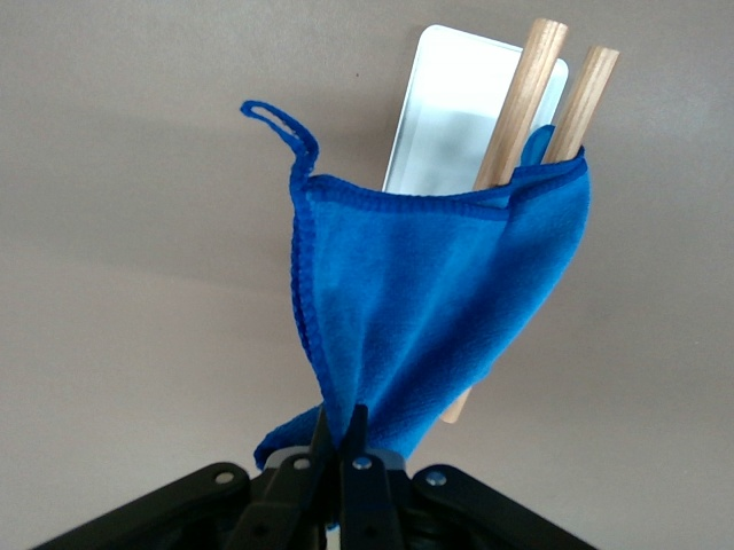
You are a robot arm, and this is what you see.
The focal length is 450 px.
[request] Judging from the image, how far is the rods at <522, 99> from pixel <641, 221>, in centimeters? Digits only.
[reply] 24
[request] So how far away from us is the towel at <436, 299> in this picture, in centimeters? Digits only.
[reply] 17
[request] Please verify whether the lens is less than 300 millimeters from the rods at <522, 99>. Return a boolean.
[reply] True
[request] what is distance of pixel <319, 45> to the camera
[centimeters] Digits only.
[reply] 30
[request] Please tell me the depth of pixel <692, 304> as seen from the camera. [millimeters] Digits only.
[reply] 400
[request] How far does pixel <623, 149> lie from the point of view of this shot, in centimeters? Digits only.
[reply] 34
